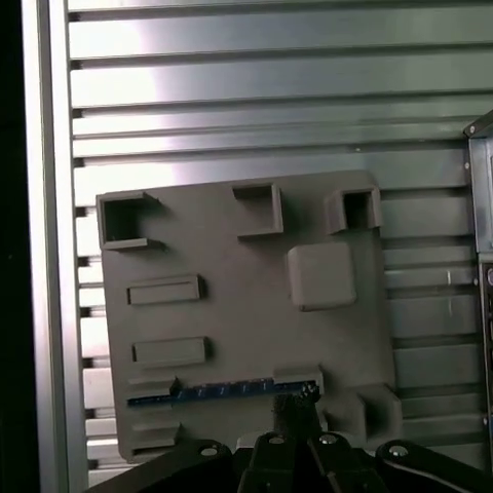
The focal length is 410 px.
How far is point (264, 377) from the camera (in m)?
0.312
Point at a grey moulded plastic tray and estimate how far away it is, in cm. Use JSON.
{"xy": [245, 295], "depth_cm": 31.4}
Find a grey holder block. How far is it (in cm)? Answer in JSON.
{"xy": [350, 210], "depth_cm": 30.9}
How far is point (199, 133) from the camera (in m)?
0.324
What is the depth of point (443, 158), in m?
0.328
